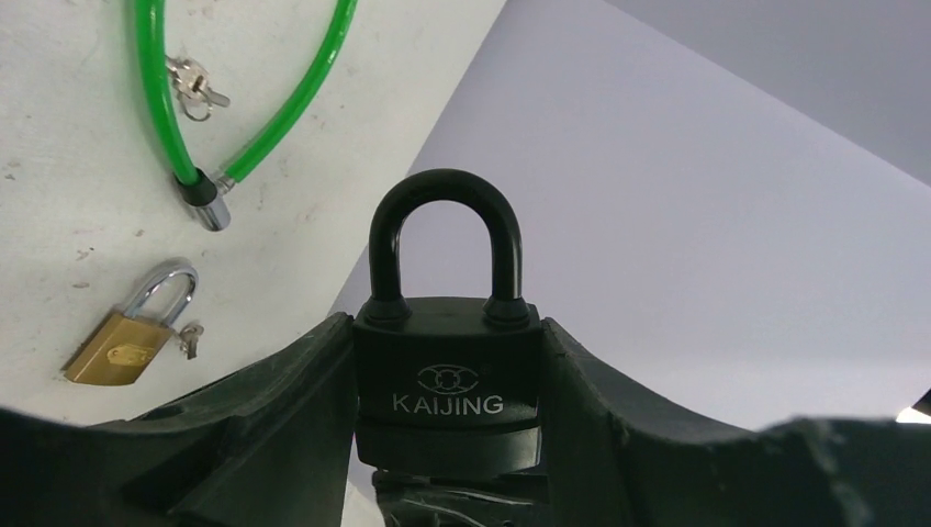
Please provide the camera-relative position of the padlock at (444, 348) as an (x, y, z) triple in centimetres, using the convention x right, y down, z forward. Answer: (-0.5, 2.0, 12.2)
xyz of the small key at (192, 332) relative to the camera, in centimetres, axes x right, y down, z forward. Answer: (-24.4, 5.7, 42.6)
